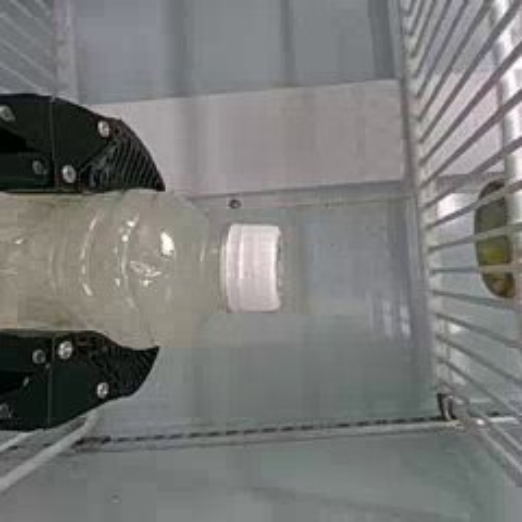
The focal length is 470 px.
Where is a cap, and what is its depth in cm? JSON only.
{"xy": [253, 268], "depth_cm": 15.2}
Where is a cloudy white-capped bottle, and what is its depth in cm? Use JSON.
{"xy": [94, 262], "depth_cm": 13.9}
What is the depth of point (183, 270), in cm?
14.9
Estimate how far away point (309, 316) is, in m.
0.404
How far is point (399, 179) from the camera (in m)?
0.383
